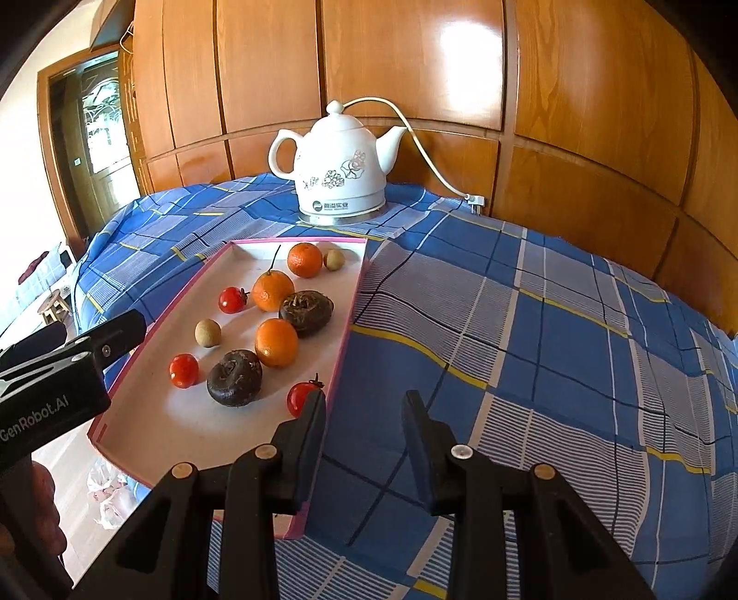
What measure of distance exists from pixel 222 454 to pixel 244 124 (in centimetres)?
80.7

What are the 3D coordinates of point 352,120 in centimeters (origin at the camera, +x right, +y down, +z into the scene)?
(-1.7, -30.7, 35.2)

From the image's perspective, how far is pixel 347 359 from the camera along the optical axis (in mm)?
224

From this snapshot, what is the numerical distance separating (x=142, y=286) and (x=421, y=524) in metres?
0.430

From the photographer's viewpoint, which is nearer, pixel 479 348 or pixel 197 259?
pixel 479 348

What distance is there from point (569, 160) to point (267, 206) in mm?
561

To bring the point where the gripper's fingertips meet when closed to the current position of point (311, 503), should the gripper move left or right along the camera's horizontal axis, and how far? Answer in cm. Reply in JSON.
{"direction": "left", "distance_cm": 3.2}

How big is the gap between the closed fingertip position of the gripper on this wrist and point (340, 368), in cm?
7.1

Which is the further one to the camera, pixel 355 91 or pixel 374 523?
pixel 355 91

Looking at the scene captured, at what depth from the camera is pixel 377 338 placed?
23.4 cm

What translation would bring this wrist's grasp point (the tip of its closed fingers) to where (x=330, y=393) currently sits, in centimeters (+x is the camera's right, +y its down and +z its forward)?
(-2.2, 0.8, 4.3)

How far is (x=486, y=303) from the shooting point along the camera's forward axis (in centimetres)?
27.9

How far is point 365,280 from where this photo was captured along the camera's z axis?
300 millimetres

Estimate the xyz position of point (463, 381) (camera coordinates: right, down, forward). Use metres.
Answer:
(0.078, 0.046, 0.208)

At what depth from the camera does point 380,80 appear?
398mm

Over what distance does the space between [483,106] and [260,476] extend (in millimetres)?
556

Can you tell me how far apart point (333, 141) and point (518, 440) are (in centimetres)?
41.9

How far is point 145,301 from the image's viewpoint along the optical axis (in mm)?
266

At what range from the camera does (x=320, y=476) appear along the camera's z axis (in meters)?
0.156

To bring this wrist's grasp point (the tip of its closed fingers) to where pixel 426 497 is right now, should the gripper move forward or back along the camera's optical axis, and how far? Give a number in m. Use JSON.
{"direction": "back", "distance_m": 0.063}

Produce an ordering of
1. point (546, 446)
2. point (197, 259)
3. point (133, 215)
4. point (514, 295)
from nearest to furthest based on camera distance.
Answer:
1. point (546, 446)
2. point (514, 295)
3. point (197, 259)
4. point (133, 215)

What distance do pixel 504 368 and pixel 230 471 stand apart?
0.219m

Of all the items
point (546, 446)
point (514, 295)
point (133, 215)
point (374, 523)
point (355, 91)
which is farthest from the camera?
point (133, 215)

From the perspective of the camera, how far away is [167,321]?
0.776 feet

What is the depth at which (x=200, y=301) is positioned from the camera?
28.1 cm

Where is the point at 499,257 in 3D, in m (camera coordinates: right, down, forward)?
(0.186, -0.088, 0.347)
